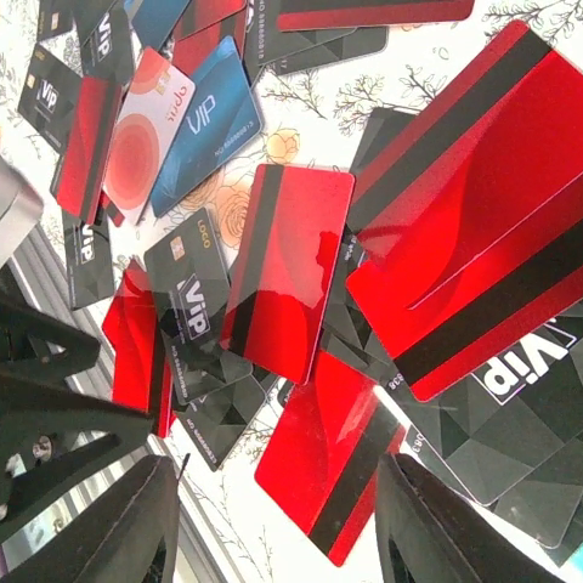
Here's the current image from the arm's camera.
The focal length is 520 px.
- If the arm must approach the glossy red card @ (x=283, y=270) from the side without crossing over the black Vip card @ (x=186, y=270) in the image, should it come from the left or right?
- Right.
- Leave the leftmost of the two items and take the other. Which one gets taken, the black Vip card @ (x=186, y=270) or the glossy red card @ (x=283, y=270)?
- The glossy red card.
